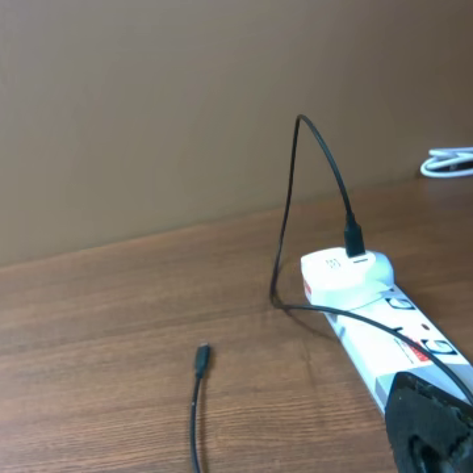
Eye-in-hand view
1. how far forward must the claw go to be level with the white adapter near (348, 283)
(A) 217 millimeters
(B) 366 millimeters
A
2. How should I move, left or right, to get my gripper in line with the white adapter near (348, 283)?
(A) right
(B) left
A
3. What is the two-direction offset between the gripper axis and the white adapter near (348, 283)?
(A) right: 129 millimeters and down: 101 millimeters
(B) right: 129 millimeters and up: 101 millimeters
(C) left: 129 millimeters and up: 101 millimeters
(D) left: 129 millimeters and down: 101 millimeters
A
